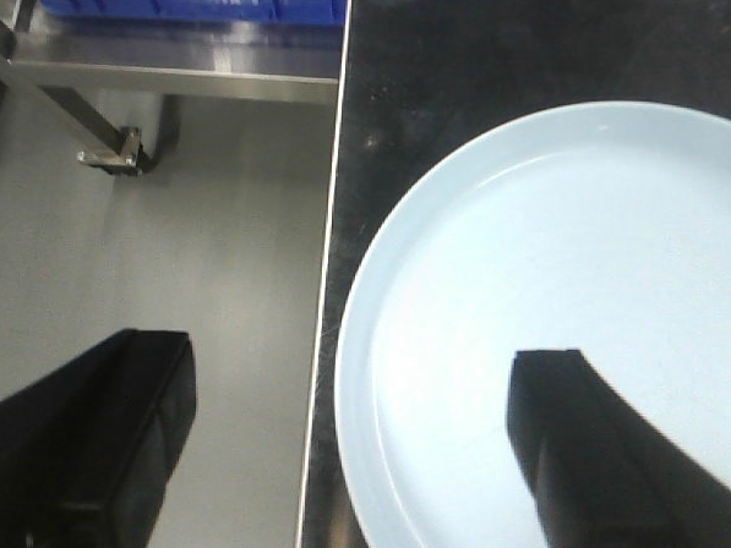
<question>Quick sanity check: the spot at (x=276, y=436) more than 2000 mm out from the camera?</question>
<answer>No.</answer>
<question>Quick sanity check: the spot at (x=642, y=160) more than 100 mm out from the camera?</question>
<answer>Yes.</answer>
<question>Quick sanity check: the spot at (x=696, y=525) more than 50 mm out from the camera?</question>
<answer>Yes.</answer>
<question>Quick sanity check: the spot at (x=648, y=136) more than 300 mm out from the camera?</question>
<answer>No.</answer>
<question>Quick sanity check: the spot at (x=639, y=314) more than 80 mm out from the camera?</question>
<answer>Yes.</answer>
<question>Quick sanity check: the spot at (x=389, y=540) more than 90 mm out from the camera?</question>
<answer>Yes.</answer>
